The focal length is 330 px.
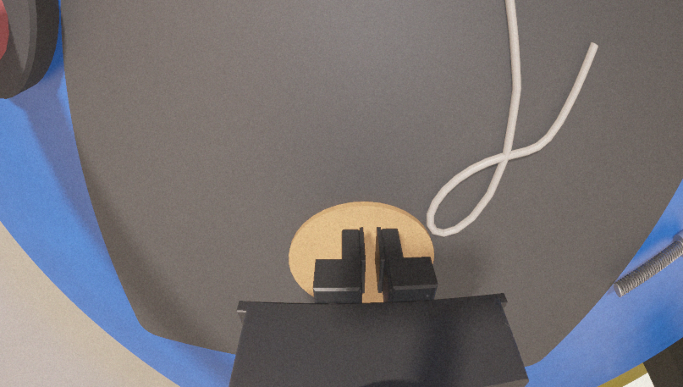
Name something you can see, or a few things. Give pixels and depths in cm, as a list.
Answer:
- coaster (352, 215): 17.8 cm
- bolt (658, 262): 19.3 cm

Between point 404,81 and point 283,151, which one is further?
point 283,151

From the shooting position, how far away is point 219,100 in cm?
14.6

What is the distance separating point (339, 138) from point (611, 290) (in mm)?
296

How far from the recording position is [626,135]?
5.81 inches

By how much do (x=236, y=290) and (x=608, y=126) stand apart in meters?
0.267

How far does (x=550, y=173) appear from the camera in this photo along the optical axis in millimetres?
165

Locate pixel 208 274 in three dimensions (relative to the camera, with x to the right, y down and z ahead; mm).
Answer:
(-93, 57, 214)

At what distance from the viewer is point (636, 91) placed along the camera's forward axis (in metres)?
0.132

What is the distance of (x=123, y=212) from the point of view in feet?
0.609

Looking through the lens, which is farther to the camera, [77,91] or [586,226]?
[586,226]

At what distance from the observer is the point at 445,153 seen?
0.160 metres

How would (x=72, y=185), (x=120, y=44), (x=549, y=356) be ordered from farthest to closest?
(x=549, y=356) > (x=72, y=185) > (x=120, y=44)

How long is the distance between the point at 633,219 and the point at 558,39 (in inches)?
6.50

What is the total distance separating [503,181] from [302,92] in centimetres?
11.8

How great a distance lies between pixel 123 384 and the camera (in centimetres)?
34.1

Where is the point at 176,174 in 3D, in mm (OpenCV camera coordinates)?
(-93, -10, 169)

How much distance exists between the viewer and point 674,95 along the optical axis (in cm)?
12.8
